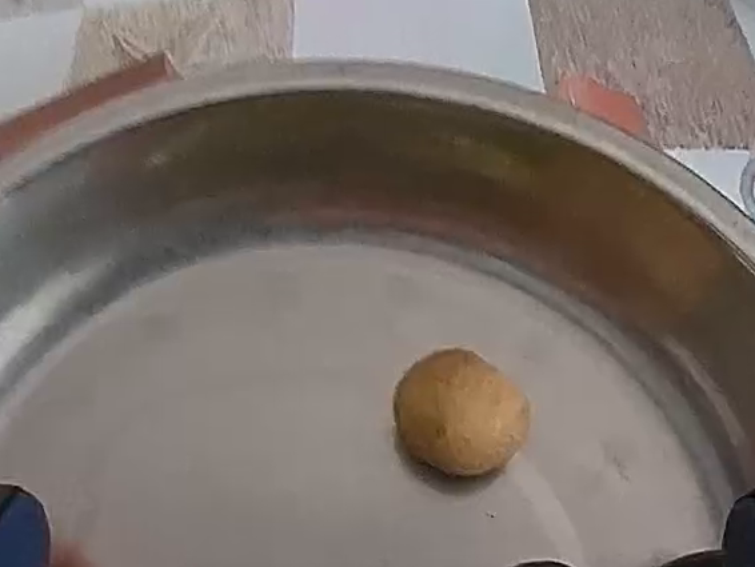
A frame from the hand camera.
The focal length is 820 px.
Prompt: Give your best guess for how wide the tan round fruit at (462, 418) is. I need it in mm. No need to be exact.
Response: about 27 mm

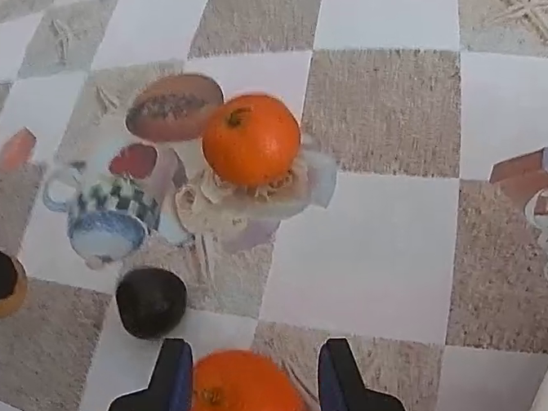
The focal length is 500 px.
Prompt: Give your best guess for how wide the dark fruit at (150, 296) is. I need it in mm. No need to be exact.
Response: about 26 mm

